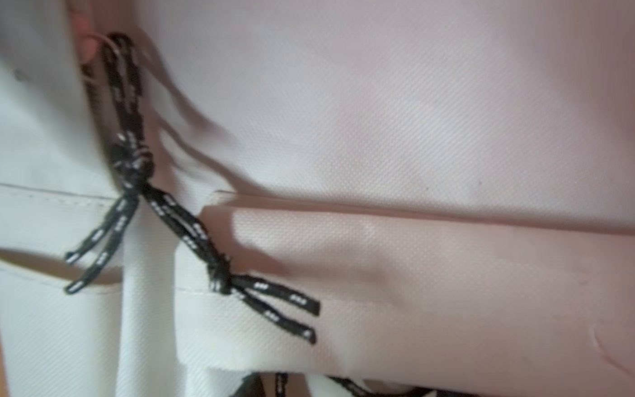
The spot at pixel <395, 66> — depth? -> Looks like 8.0 centimeters.
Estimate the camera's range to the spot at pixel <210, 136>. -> Roughly 9.6 centimeters.
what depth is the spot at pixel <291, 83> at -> Close to 8.7 centimeters.
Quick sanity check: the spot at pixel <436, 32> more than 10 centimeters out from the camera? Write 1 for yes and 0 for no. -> 0
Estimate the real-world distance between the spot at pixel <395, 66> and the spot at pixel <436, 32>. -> About 1.3 centimeters apart.
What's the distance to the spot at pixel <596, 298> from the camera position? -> Its depth is about 6.9 centimeters.
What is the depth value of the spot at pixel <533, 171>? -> I'd estimate 7.6 centimeters.
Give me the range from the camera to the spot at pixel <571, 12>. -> 7.2 centimeters, roughly.
